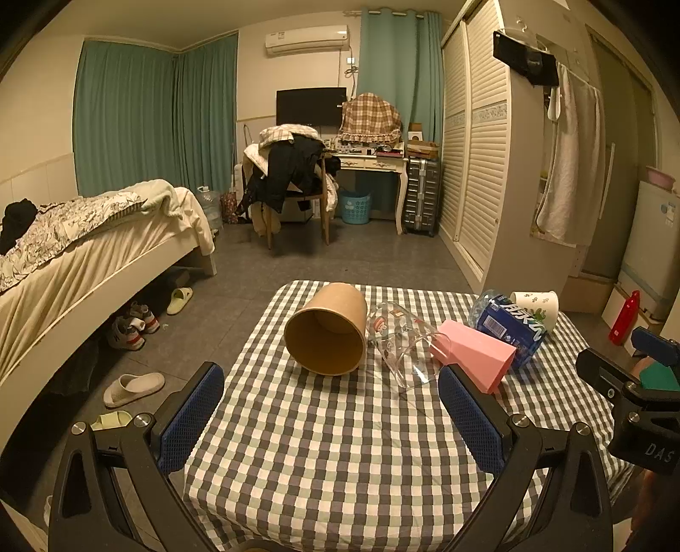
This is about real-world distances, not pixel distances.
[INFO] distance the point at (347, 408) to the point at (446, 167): 248.5 centimeters
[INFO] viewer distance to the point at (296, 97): 215.3 centimeters
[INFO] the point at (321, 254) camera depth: 188.1 centimeters
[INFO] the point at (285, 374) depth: 28.6 centimeters
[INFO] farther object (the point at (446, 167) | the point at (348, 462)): The point at (446, 167)
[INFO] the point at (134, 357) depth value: 92.0 centimeters
